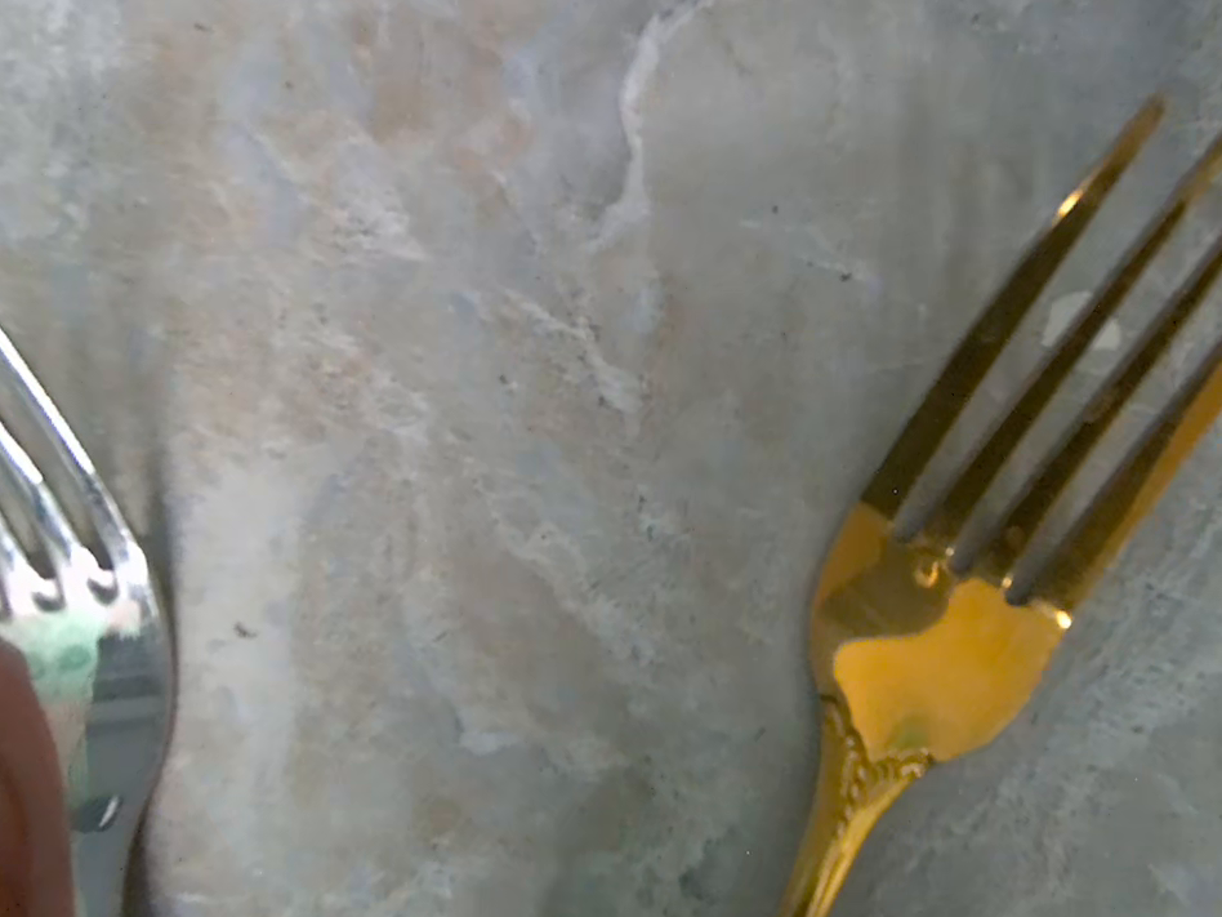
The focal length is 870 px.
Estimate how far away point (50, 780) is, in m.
0.099
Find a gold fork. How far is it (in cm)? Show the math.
Pixel: (932, 624)
Opposite edges: (821, 570), (1022, 708)
Apparent size = sqrt((1022 - 821)^2 + (708 - 570)^2) = 244 px
Physical size ≈ 2.5 cm
Distance = focal length * physical size / apparent size = 870 * 2.5 / 244 = 8.9 cm
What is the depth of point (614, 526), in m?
0.096
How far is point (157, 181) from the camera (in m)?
0.095
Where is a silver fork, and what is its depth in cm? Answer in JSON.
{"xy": [65, 630], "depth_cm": 9.8}
